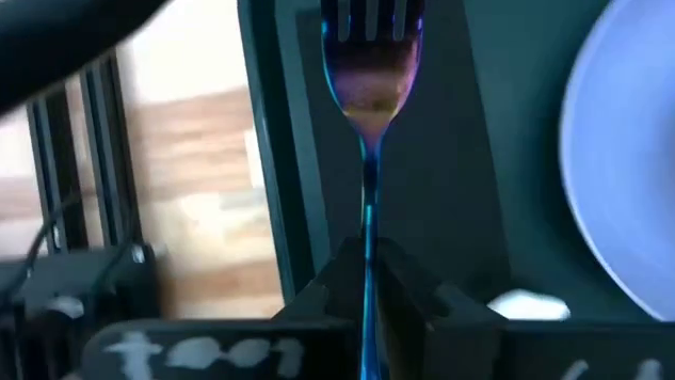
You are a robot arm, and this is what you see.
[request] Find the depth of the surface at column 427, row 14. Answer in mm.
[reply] Approximately 247 millimeters.
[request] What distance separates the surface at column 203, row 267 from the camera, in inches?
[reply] Approximately 11.6 inches.
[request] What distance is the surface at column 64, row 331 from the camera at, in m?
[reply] Approximately 0.218 meters.
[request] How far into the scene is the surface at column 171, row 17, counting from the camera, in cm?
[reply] Approximately 29.3 centimeters.
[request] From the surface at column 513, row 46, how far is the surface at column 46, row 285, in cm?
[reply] Approximately 40.2 centimeters.
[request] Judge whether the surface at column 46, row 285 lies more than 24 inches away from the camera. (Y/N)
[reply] N.
